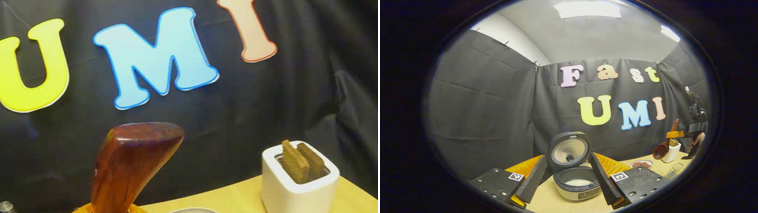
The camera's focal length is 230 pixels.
What distance is the wooden spoon at pixel x=131, y=166 from the camera at? Answer in a sentence.
In this image, the depth of the wooden spoon at pixel x=131, y=166 is roughly 8.3 centimeters.
Is the spot at x=128, y=155 set back farther from the camera than the spot at x=225, y=0? Write 1 for yes and 0 for no.
0
which of the spot at x=295, y=169 and the spot at x=57, y=193 does the camera see from farther away
Answer in a sentence.
Of the spot at x=295, y=169 and the spot at x=57, y=193, the camera is farther from the spot at x=57, y=193.
